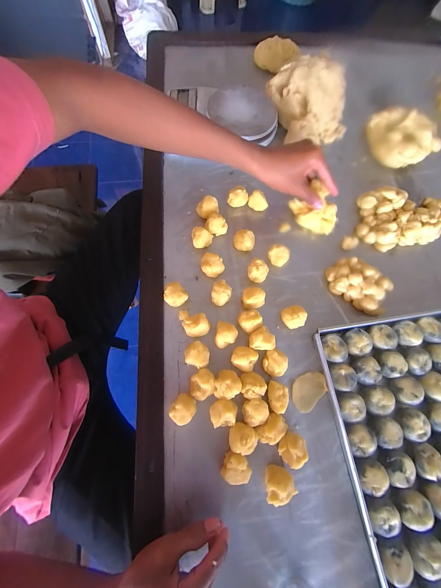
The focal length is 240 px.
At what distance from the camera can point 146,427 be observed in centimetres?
31.5

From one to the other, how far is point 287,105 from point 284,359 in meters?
0.479

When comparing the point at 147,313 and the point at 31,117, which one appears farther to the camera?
the point at 147,313

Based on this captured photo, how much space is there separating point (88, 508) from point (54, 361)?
240 mm

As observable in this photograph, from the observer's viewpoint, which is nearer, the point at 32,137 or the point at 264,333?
the point at 32,137

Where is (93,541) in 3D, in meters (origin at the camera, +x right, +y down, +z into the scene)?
(-0.192, 0.375, 0.357)

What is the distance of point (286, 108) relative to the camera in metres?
0.464

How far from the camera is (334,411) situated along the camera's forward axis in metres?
0.317

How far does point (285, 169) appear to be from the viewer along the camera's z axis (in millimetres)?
341

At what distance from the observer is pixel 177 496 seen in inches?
11.51

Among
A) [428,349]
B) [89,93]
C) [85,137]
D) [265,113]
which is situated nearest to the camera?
[89,93]

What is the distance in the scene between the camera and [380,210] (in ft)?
1.381

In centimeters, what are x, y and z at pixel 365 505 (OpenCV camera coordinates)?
(17.4, 25.4, 28.3)

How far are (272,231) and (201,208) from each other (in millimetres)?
131

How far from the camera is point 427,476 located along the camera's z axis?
296mm

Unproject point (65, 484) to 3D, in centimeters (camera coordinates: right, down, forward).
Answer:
(-25.5, 31.2, 38.7)

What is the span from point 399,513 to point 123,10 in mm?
2632

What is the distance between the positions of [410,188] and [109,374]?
44.63 inches

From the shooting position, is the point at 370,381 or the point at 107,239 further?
the point at 107,239

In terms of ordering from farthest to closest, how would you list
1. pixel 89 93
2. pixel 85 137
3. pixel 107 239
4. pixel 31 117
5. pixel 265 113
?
1. pixel 85 137
2. pixel 107 239
3. pixel 265 113
4. pixel 89 93
5. pixel 31 117

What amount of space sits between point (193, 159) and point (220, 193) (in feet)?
0.313

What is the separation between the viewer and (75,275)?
539 mm

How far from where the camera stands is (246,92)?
47.3 cm
